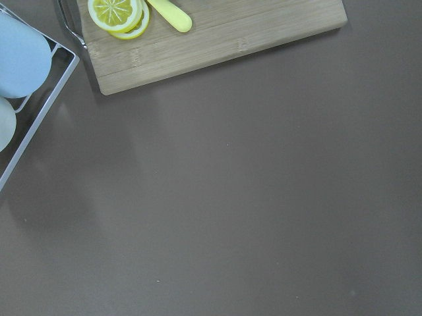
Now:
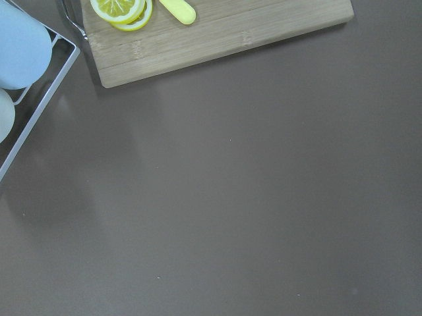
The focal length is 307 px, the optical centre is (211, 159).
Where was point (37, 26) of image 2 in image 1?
[37, 36]
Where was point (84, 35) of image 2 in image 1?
[83, 44]
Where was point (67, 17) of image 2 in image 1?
[67, 27]
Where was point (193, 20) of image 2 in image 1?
[189, 28]
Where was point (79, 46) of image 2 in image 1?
[78, 54]
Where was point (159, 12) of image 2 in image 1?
[156, 21]
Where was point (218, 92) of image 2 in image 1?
[215, 98]
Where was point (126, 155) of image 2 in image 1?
[126, 160]
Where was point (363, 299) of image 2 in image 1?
[362, 301]
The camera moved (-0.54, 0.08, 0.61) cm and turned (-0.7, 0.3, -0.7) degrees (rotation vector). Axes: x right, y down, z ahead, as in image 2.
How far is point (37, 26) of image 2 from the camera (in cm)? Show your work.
Same point in image 1: (37, 36)
Lens distortion: small
Without the rotation = (37, 36) rotated by (0.7, -0.3, 0.7) degrees = (36, 29)
Parallax in y = 29 - 26 = 3 px, too small to triangulate
Estimated depth ≈ 29.0 cm
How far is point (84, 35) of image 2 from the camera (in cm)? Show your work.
Same point in image 1: (83, 44)
Lens distortion: small
Without the rotation = (83, 44) rotated by (0.7, -0.3, 0.7) degrees = (82, 38)
Parallax in y = 38 - 35 = 3 px, too small to triangulate
Estimated depth ≈ 37.2 cm
